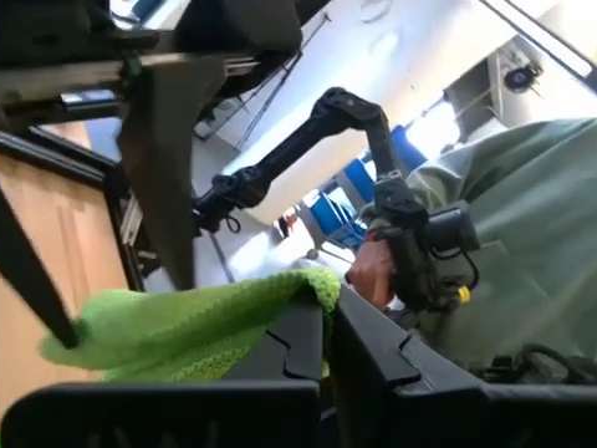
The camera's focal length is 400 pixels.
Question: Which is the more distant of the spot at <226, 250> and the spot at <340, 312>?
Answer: The spot at <226, 250>.

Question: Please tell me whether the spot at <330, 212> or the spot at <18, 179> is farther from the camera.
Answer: The spot at <330, 212>.

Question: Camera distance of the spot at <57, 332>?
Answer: 4.5 in.

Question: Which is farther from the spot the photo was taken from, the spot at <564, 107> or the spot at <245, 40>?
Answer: The spot at <564, 107>.

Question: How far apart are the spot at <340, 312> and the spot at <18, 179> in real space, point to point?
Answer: 23.5 in.

